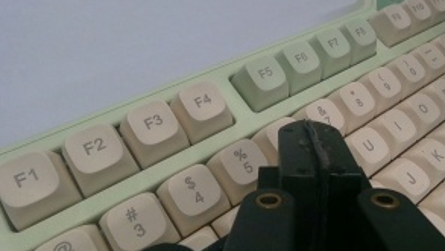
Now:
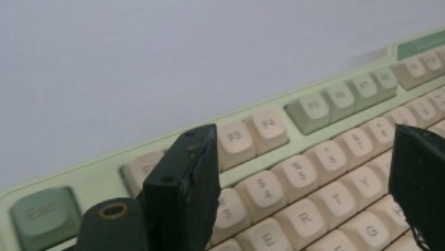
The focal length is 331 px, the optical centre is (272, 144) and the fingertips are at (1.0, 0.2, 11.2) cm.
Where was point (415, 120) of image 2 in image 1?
[399, 84]
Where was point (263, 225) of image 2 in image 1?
[196, 239]
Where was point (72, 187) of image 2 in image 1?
out of view
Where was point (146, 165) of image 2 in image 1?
[19, 172]
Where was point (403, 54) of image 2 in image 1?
[383, 2]
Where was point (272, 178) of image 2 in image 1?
[206, 175]
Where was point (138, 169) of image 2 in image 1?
[5, 178]
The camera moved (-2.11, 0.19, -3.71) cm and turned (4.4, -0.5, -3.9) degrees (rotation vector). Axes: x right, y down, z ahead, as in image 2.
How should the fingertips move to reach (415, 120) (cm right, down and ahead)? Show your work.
Same point in image 1: (399, 84)
Lens distortion: small
Corrected for the turn = (399, 84) rotated by (-4.4, 0.5, 3.9) degrees = (404, 119)
Disparity in x = 404 - 415 = -11 px
Pixels from centre = 404 - 272 = 132 px
Depth = (focal length * move right - pixels from centre * move ahead) / disparity = (331 * (-2.11) - 132 * (-3.71)) / (-11) = (-698.41 - (-489.72)) / (-11) = -208.69 / (-11) = 19.0 cm
Right of the camera = (x - centre x) * depth / focal length = (415 - 272) * 19.0 / 331 = 8.2 cm
Down from the camera = (y - centre y) * depth / focal length = (120 - 144) * 19.0 / 331 = -1.4 cm
From the fingertips = (right, down, depth) - fingertips = (8.2, -1.4, 19.0) - (1.0, 0.2, 11.2) = (7.2, -1.6, 7.8) cm
Is that point where the fingertips would close? no
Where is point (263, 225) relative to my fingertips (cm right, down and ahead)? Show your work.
Same point in image 1: (196, 239)
Lens distortion: small
Corrected for the turn = (196, 239) rotated by (-4.4, 0.5, 3.9) degrees = (190, 261)
Disparity in x = 190 - 263 = -73 px
Pixels from centre = 190 - 272 = -82 px
Depth = (focal length * move right - pixels from centre * move ahead) / disparity = (331 * (-2.11) - (-82) * (-3.71)) / (-73) = (-698.41 - 304.22) / (-73) = -1002.63 / (-73) = 13.7 cm
Right of the camera = (x - centre x) * depth / focal length = (263 - 272) * 13.7 / 331 = -0.4 cm
Down from the camera = (y - centre y) * depth / focal length = (225 - 144) * 13.7 / 331 = 3.4 cm
From the fingertips = (right, down, depth) - fingertips = (-0.4, 3.4, 13.7) - (1.0, 0.2, 11.2) = (-1.4, 3.2, 2.5) cm
Is that point where the fingertips would close? no
